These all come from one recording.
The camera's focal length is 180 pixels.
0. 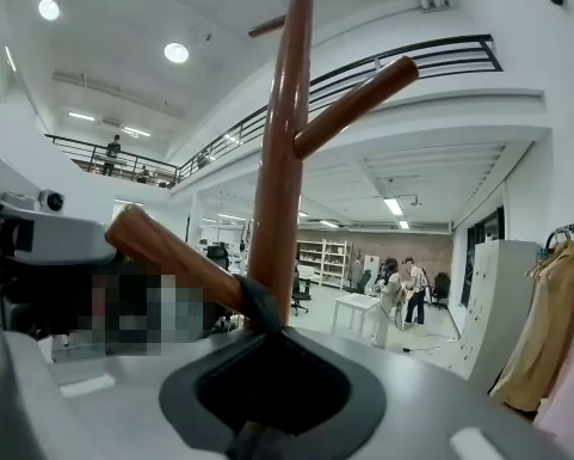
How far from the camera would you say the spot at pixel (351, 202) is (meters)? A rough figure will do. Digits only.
4.4
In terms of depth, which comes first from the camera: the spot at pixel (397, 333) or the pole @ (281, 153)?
pole @ (281, 153)
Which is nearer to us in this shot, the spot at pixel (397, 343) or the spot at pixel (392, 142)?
spot at pixel (392, 142)
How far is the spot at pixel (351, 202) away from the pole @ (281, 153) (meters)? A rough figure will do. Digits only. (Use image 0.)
4.6
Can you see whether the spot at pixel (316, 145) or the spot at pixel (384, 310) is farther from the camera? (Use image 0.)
spot at pixel (384, 310)
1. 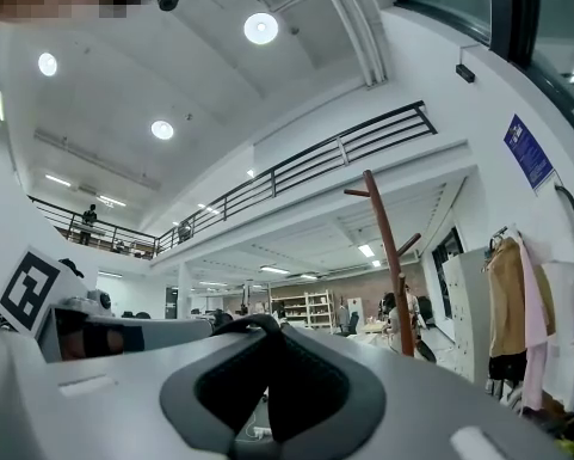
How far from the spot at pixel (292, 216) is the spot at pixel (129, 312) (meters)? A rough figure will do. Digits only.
6.8
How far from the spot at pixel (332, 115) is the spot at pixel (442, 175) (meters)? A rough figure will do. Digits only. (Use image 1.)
2.3
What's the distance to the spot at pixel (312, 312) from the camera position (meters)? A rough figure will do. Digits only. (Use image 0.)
3.9
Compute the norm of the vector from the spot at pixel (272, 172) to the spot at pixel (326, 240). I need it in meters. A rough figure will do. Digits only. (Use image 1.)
1.9
